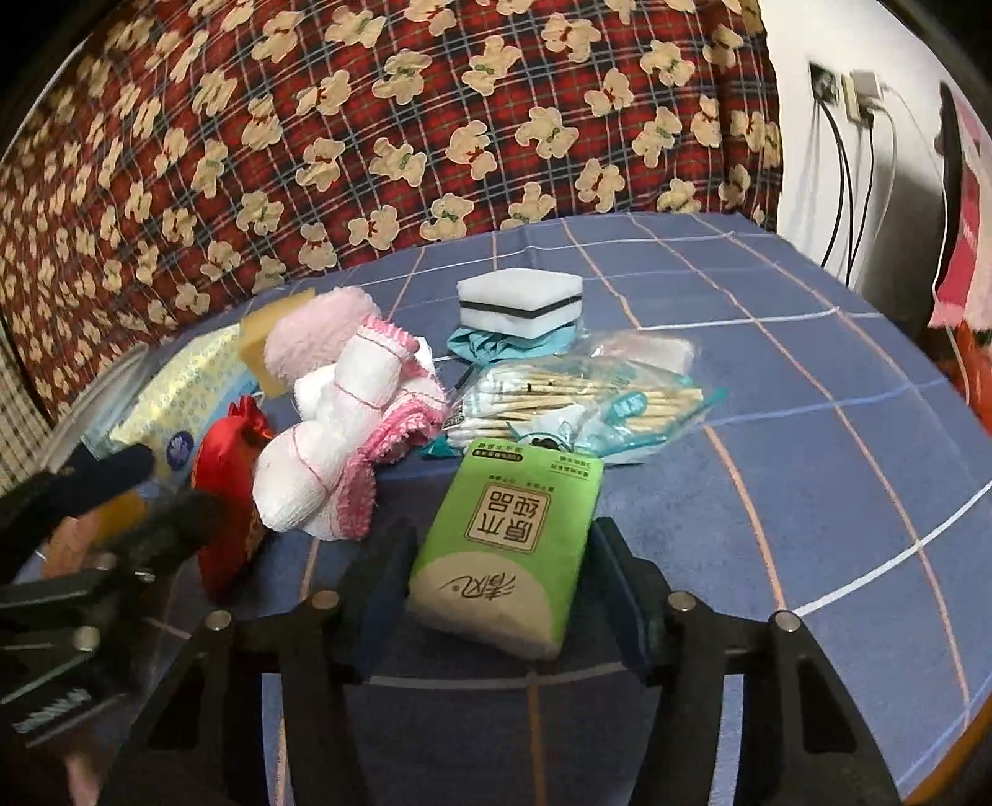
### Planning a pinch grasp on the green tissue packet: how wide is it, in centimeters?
Approx. 4.5 centimetres.

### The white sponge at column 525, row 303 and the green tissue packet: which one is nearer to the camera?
The green tissue packet.

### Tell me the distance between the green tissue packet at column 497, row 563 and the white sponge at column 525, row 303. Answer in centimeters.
Approx. 13.4 centimetres.

